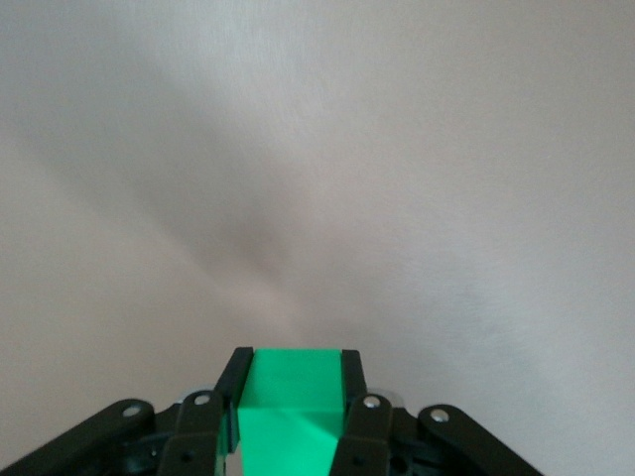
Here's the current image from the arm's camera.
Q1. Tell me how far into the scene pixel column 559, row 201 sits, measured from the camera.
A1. 22.7cm.

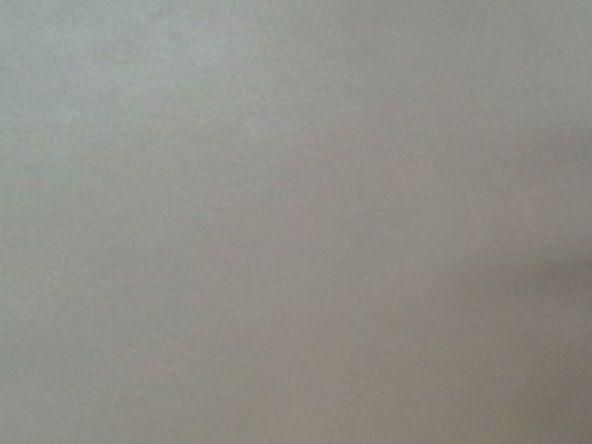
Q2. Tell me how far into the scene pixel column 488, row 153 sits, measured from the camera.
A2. 57.9cm.

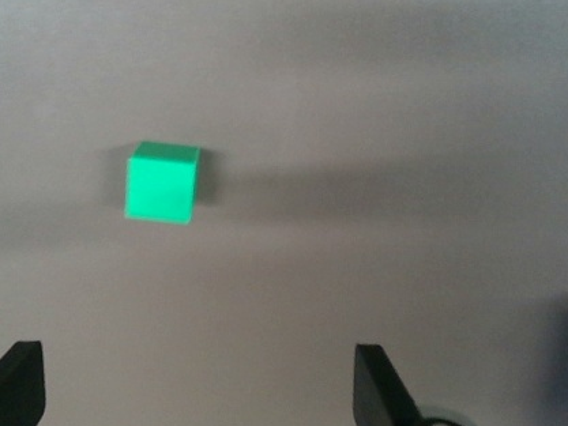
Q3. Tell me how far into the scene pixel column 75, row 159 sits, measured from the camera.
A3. 31.1cm.

